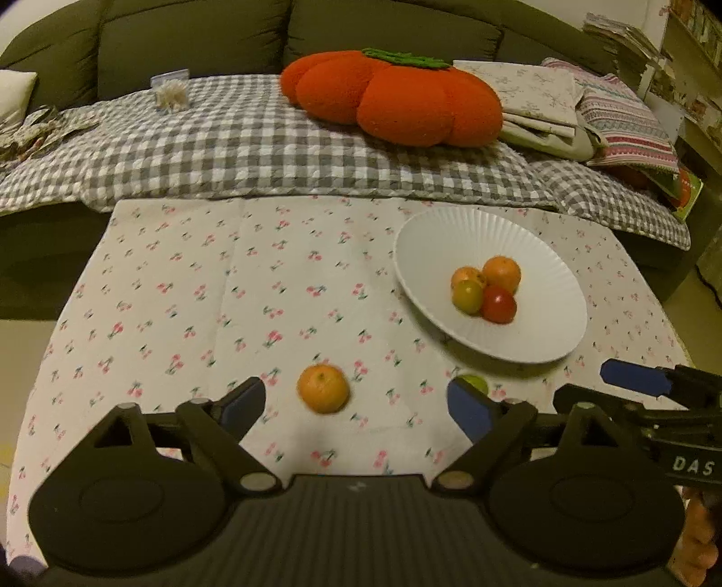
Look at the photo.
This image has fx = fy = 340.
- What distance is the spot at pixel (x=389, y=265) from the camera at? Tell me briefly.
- The range from the camera to the spot at pixel (x=389, y=265) is 35.1 centimetres.
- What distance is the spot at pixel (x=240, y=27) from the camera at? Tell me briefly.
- The range from the camera to the spot at pixel (x=240, y=27) is 60.7 centimetres.
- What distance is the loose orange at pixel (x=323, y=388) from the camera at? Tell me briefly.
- The range from the camera to the loose orange at pixel (x=323, y=388) is 22.7 centimetres.
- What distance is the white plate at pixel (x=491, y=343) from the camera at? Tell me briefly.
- The range from the camera to the white plate at pixel (x=491, y=343) is 26.6 centimetres.
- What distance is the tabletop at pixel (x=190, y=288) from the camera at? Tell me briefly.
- The range from the camera to the tabletop at pixel (x=190, y=288) is 29.8 centimetres.
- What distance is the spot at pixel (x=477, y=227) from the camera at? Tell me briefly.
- The range from the camera to the spot at pixel (x=477, y=227) is 37.3 centimetres.
